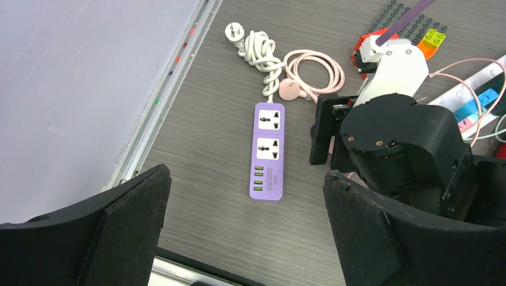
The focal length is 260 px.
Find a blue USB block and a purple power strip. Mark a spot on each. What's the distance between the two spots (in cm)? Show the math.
Blue USB block: pixel (489, 95), depth ~ 37.0 cm
Purple power strip: pixel (268, 153), depth ~ 39.8 cm
Difference in the image plane ~ 33.0 cm
Depth difference = 39.8 - 37.0 = 2.8 cm
Total distance = sqrt(difference in the image plane**2 + depth difference**2) = sqrt(33.0**2 + 2.8**2) = 33.1 cm
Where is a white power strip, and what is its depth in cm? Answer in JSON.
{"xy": [457, 96], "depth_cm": 43.4}
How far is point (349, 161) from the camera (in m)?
0.31
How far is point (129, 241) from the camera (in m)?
0.10
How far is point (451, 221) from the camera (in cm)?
7.7
